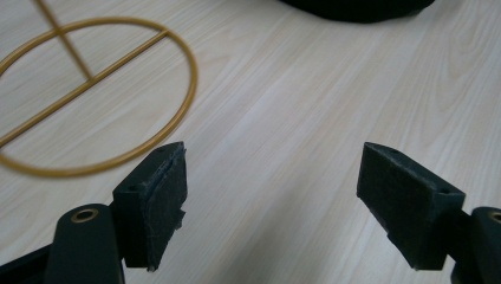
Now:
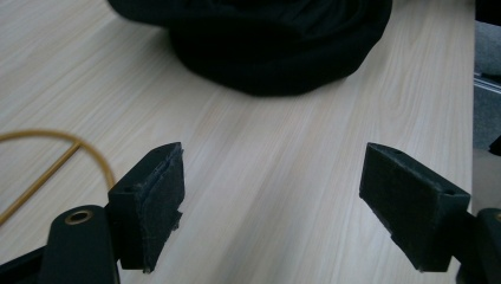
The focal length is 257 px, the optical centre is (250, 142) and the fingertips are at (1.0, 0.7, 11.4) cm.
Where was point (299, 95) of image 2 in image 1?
[367, 24]
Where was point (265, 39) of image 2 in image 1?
out of view
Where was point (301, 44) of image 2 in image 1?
out of view
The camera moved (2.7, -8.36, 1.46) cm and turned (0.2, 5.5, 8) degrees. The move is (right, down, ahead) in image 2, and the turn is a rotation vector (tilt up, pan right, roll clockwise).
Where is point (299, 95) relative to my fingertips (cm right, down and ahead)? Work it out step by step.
Match in image 1: (367, 24)
Lens distortion: small
Corrected for the turn = (367, 24) rotated by (-0.2, -5.5, -8) degrees = (322, 16)
Disparity in y = 16 - 95 = -79 px
Pixels from centre = 16 - 142 = -126 px
Depth = (focal length · move down - pixels from centre · move ahead) / disparity = (257 · (-8.36) - (-126) · 1.46) / (-79) = (-2148.52 - (-183.96)) / (-79) = -1964.56 / (-79) = 24.9 cm
Right of the camera = (x - centre x) · depth / focal length = (299 - 250) · 24.9 / 257 = 4.7 cm
Down from the camera = (y - centre y) · depth / focal length = (95 - 142) · 24.9 / 257 = -4.6 cm
Offset = (right, down, depth) - fingertips = (4.7, -4.6, 24.9) - (1.0, 0.7, 11.4) = (3.7, -5.3, 13.5) cm
Between the fingers? no
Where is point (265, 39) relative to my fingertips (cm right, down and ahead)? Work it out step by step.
Match in image 1: out of view, so can't triangulate
Estimated depth ≈ 22.6 cm
Right of the camera = (x - centre x) · depth / focal length = (265 - 250) · 22.6 / 257 = 1.3 cm
Down from the camera = (y - centre y) · depth / focal length = (39 - 142) · 22.6 / 257 = -9.1 cm
Offset = (right, down, depth) - fingertips = (1.3, -9.1, 22.6) - (1.0, 0.7, 11.4) = (0.3, -9.8, 11.2) cm
Between the fingers? no
